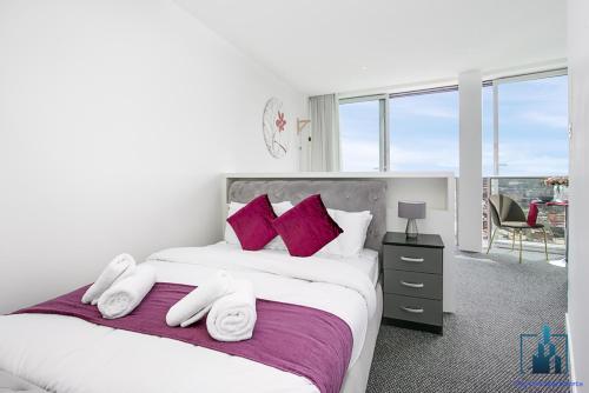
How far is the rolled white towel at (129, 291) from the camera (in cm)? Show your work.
Opposite edges: (101, 315), (155, 269)
Real size ~ 30.9 cm
Apparent size = sqrt((155 - 101)**2 + (315 - 269)**2) = 71 px
Focal length ~ 300 px
Distance from the camera = focal length * real size / apparent size = 300 * 30.9 / 71 = 130.6 cm
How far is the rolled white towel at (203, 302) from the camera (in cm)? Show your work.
Opposite edges: (169, 325), (231, 277)
Real size ~ 31.7 cm
Apparent size = sqrt((231 - 169)**2 + (325 - 277)**2) = 78 px
Distance from the camera = focal length * real size / apparent size = 300 * 31.7 / 78 = 121.9 cm
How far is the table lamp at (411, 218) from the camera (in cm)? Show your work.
Opposite edges: (412, 201), (412, 239)
Real size ~ 29.2 cm
Apparent size = 239 - 201 = 38 px
Distance from the camera = focal length * real size / apparent size = 300 * 29.2 / 38 = 230.5 cm
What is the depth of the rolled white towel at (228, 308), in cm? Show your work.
Opposite edges: (238, 279), (238, 341)
Real size ~ 22.6 cm
Apparent size = 341 - 279 = 62 px
Distance from the camera = focal length * real size / apparent size = 300 * 22.6 / 62 = 109.4 cm
